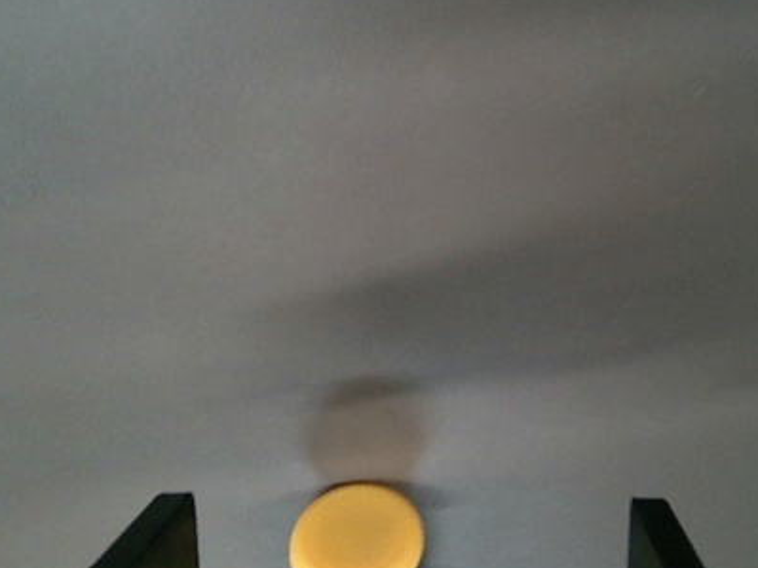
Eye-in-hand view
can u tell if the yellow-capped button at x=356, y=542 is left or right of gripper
Left.
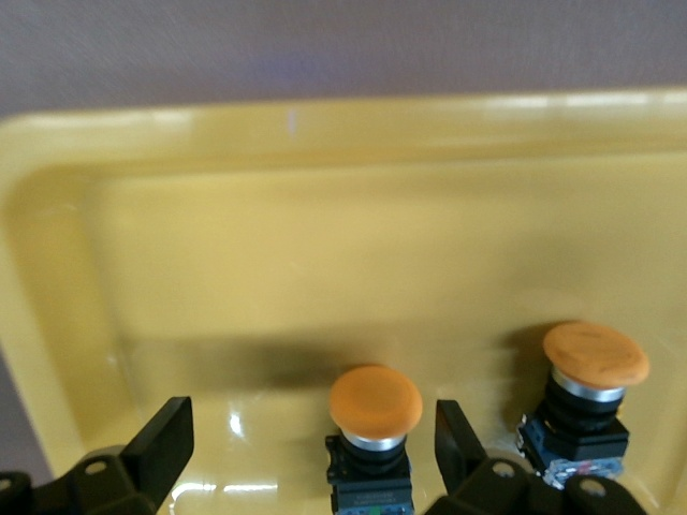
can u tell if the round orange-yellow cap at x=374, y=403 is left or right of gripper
Right.
